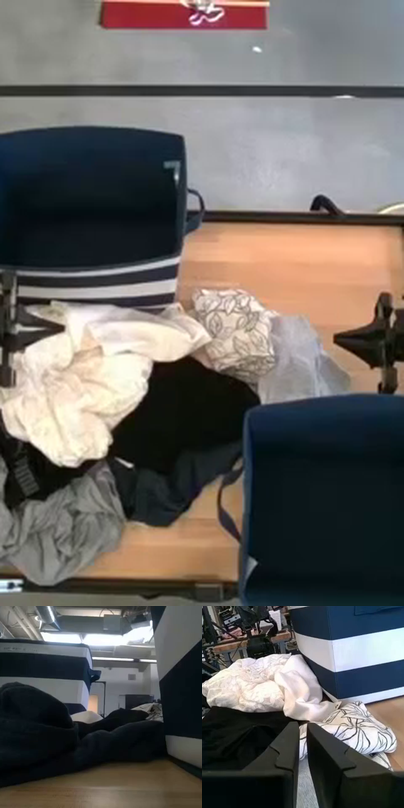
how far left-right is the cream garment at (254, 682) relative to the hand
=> left 9.2 cm
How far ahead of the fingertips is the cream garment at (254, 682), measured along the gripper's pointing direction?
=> about 41.7 cm
